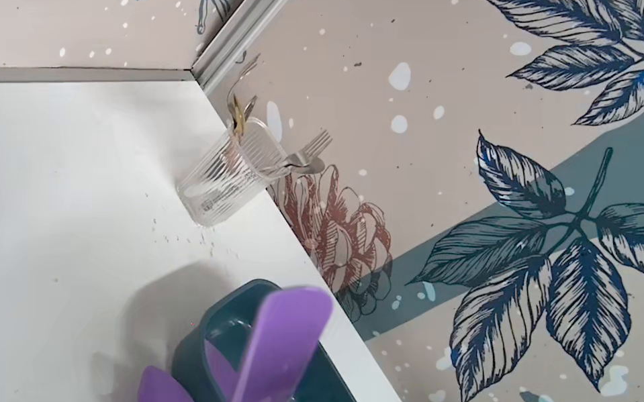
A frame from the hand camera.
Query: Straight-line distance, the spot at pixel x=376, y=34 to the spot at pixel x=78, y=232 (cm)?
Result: 49.2
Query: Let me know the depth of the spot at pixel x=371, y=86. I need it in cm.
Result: 71.4
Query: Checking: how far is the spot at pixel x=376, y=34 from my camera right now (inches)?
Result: 27.4
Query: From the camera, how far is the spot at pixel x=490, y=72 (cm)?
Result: 65.8
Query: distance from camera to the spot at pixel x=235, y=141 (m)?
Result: 0.510
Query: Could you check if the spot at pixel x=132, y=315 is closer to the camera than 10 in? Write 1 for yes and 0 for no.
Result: 0
